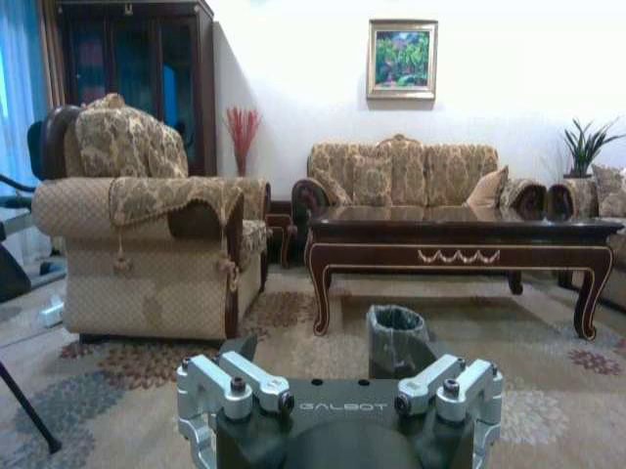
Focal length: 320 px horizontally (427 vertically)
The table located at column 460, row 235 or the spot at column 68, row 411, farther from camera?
The table located at column 460, row 235.
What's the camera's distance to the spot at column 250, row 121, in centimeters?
364.4 cm.
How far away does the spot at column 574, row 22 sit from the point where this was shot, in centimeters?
343.4 cm.
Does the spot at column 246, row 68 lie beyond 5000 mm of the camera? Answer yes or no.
No.
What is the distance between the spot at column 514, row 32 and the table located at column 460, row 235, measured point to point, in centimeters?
280.1 cm.
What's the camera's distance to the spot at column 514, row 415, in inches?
47.8 in.
